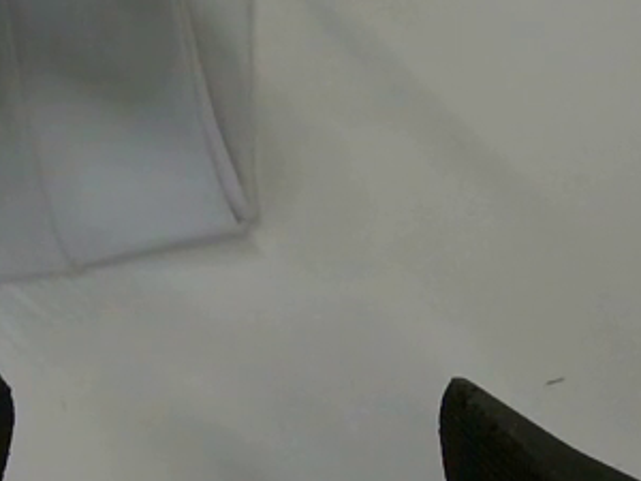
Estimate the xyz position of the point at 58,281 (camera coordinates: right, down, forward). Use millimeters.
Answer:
(-106, 16, 332)

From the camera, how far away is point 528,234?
0.357 meters

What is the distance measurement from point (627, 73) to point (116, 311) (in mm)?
233

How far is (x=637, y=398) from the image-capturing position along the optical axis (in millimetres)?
362

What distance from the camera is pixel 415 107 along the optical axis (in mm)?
351

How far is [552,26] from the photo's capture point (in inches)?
14.13

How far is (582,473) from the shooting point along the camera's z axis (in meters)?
0.100

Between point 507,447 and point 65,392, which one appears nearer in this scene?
point 507,447

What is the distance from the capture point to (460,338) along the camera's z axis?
353mm

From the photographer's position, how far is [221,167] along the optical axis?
0.338 m

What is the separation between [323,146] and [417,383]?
105 millimetres

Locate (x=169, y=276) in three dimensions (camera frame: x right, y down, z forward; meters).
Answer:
(-0.061, 0.015, 0.338)

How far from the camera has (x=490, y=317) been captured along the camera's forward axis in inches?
13.96

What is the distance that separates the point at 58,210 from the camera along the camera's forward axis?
1.088 feet

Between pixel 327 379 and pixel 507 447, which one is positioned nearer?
pixel 507 447

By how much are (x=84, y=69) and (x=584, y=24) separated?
20.6 cm

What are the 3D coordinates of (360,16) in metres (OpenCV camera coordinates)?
(0.016, -0.091, 0.348)

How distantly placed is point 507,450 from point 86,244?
0.835ft

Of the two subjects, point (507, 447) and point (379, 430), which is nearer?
point (507, 447)

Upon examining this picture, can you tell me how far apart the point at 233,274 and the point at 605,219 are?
157 millimetres

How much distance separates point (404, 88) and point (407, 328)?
0.322ft
